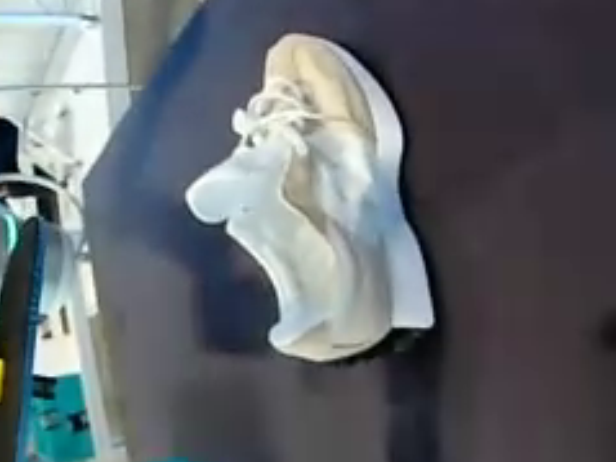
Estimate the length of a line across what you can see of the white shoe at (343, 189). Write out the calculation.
True size ≈ 14.4 cm
Edges: (244, 248), (399, 156)
Apparent size = √((399 − 244)² + (248 − 156)²) = 180 px
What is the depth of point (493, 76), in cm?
34.0
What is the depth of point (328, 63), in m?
0.409
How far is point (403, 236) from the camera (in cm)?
41.4
